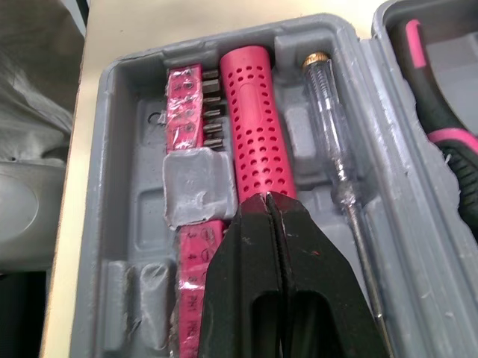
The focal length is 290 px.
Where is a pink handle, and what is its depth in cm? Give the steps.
Pixel: (258, 126)
Edges: (231, 127), (278, 121)
Span in pixels = sqrt((278 - 231)**2 + (127 - 121)**2) = 47 px
True span ~ 2.0 cm
Depth = focal length * true span / span in pixels = 290 * 2.0 / 47 = 12.3 cm
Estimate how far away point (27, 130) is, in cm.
42.6
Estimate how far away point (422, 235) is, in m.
0.094
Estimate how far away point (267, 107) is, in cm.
12.3
